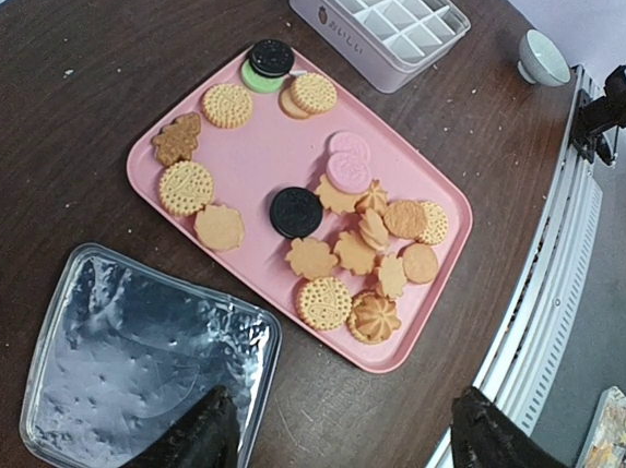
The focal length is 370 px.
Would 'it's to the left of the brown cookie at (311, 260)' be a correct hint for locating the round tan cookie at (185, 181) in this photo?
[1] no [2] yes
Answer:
2
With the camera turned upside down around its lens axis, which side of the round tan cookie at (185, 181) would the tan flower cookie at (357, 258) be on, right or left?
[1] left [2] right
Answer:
1
